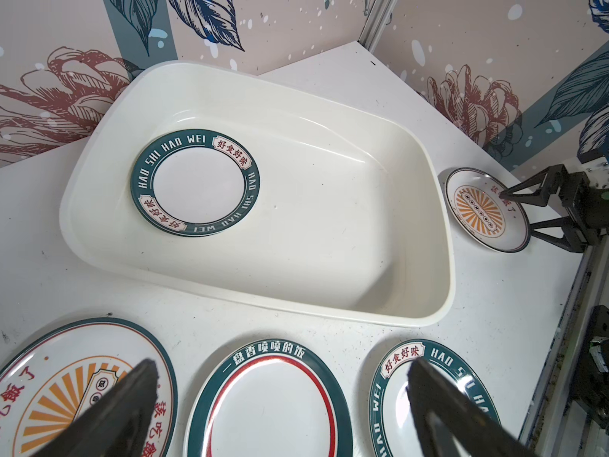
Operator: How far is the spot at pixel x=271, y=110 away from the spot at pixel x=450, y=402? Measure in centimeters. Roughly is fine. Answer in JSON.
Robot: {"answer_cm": 45}
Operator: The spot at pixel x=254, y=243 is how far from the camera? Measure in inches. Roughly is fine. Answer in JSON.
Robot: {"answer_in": 15}
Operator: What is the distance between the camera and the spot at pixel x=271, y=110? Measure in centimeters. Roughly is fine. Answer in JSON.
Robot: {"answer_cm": 44}
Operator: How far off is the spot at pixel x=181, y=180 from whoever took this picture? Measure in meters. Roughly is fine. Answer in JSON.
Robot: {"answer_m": 0.37}
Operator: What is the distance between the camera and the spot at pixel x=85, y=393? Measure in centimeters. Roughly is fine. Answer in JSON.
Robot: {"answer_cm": 25}
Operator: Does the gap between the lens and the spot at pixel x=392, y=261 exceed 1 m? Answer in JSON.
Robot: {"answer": false}
